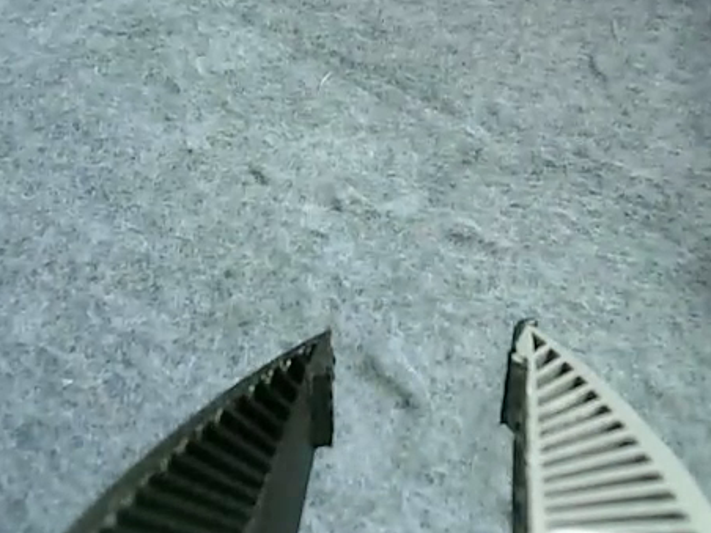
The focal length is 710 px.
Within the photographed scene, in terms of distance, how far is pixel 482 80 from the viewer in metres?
0.217

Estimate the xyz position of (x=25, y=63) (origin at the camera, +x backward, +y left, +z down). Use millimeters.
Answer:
(-218, 100, -62)

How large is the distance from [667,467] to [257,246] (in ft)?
0.404

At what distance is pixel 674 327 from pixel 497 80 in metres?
0.090

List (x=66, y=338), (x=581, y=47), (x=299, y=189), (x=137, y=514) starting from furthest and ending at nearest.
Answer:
(x=581, y=47) → (x=299, y=189) → (x=66, y=338) → (x=137, y=514)

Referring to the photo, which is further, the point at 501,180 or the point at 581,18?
the point at 581,18

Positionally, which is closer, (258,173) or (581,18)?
(258,173)

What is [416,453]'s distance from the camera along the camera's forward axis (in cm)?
16.8

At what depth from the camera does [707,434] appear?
6.79 inches

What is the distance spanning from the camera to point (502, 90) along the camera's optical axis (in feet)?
0.709

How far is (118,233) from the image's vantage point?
0.627 ft

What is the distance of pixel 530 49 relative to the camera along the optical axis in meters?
0.223

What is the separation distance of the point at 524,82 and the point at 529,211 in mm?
46

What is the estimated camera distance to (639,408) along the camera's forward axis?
0.574 feet

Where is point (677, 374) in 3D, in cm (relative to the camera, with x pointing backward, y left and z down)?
(-17.8, -8.1, 2.7)

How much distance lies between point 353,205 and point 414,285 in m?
0.029

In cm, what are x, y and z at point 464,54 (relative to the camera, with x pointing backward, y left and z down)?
(-22.2, -3.5, -6.7)

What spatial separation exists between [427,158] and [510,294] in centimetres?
4.8

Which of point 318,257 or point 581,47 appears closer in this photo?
point 318,257

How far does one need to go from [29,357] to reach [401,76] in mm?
131

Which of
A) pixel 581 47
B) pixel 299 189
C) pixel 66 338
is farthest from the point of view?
pixel 581 47

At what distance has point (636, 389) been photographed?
0.581ft

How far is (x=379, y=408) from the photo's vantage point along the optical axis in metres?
0.172
